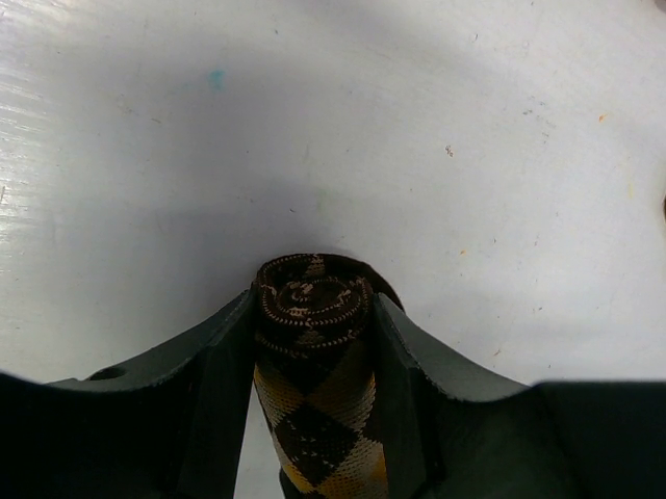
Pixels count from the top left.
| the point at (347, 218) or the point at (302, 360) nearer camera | the point at (302, 360) |
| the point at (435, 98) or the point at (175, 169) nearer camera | the point at (175, 169) |
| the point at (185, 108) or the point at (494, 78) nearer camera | the point at (185, 108) |
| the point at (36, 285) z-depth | 125 mm |
